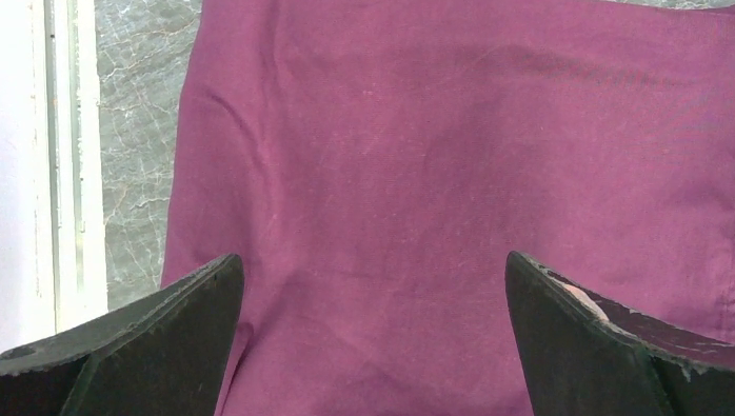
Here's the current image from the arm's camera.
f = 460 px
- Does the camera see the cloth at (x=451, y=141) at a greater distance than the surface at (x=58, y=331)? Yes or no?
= no
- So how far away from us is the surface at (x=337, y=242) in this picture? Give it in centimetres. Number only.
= 27.6
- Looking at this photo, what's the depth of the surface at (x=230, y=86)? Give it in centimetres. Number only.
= 25.7
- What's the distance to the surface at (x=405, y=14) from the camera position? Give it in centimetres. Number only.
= 25.4
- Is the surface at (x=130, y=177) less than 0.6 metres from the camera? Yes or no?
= yes
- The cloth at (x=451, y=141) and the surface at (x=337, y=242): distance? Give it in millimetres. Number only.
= 90
